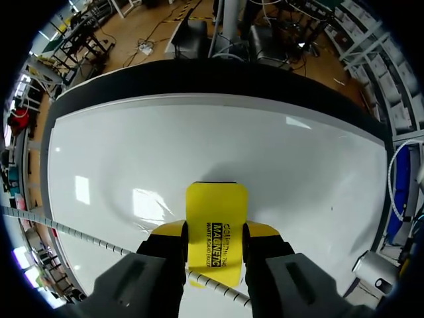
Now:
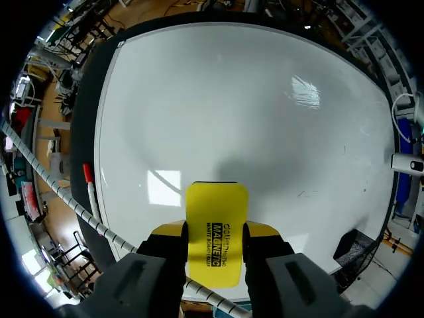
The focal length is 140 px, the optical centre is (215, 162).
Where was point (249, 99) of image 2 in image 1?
[111, 229]
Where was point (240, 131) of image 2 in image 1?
[110, 251]
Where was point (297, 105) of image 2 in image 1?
hidden
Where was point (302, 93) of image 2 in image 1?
hidden
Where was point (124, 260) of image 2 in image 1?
on the gripper
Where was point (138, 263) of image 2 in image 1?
on the gripper
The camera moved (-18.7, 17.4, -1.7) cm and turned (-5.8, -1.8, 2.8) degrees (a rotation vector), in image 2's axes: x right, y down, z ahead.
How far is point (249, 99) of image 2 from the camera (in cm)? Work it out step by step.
Match in image 1: (111, 229)
Lens distortion: too large to triangulate
Estimated depth: about 17.3 cm
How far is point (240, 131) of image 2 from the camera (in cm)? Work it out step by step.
Match in image 1: (110, 251)
Lens distortion: too large to triangulate
Estimated depth: about 17.6 cm
